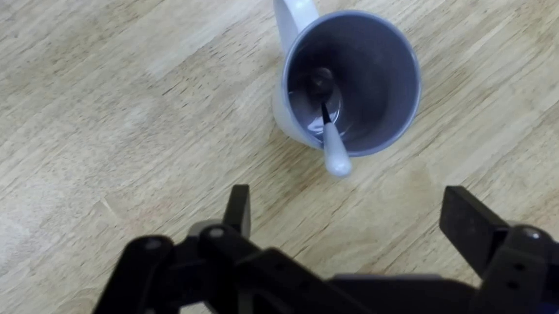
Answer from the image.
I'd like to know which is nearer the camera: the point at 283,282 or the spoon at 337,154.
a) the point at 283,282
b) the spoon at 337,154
a)

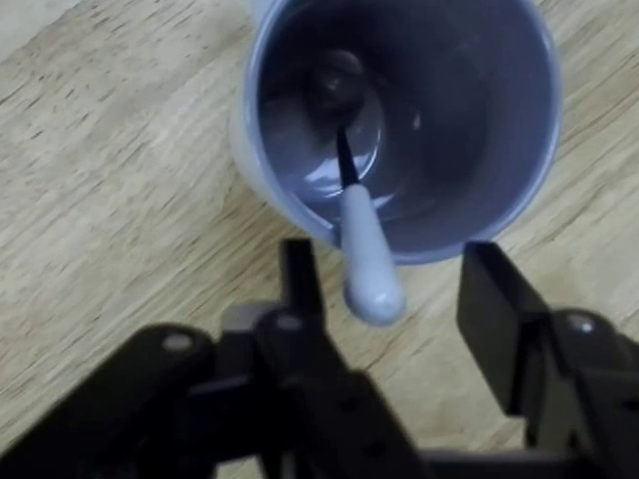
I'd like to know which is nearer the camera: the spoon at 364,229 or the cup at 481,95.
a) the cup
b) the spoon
b)

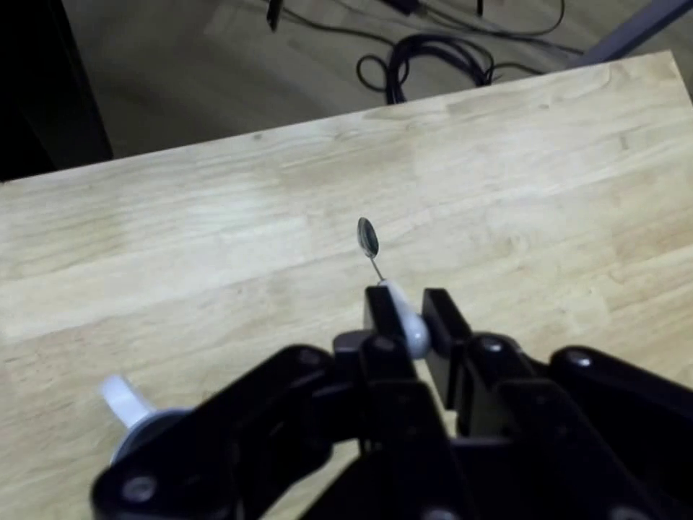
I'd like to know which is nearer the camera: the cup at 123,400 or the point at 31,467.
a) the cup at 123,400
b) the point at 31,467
a)

